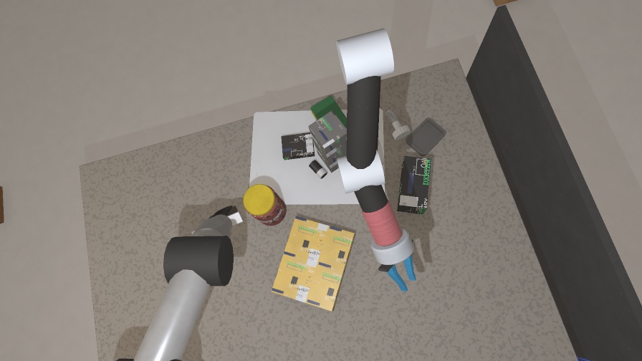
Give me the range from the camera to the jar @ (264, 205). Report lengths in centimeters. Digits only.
103.8
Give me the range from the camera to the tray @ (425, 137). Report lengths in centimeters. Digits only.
119.4
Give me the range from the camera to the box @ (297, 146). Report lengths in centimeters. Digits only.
120.5
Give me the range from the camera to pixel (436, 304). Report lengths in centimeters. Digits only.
108.0
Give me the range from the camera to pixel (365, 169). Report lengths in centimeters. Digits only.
70.7
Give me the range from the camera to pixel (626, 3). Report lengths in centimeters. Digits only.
196.9
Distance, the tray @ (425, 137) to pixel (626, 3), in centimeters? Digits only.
152.0
